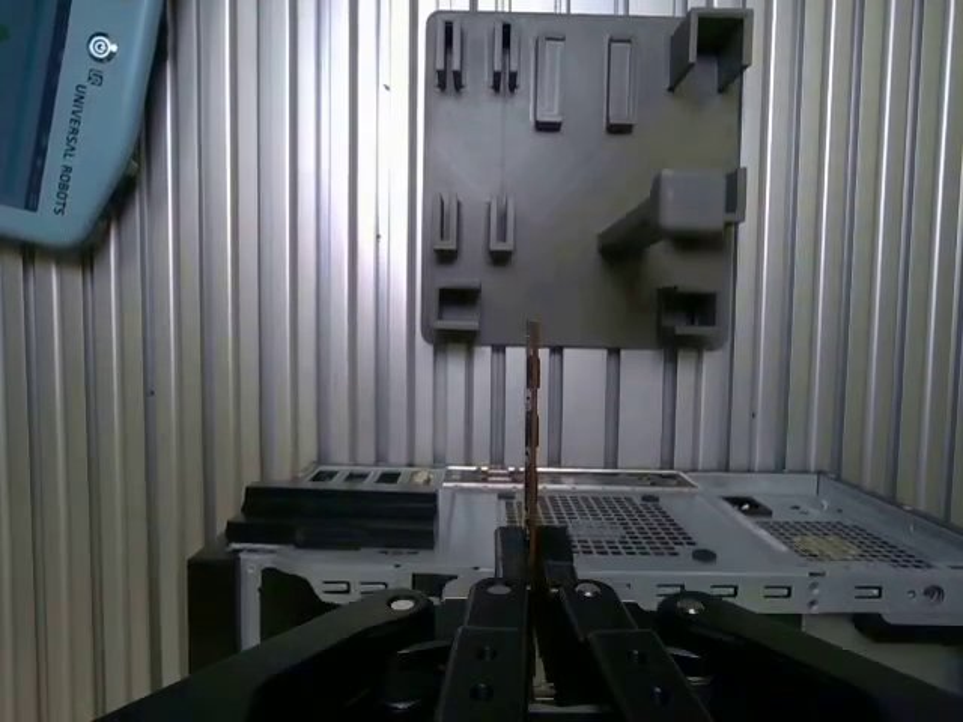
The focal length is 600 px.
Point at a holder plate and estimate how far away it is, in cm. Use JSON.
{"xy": [580, 181], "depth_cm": 39.0}
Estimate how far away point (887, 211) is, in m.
0.400
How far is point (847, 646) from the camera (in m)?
0.258
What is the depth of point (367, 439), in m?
0.406
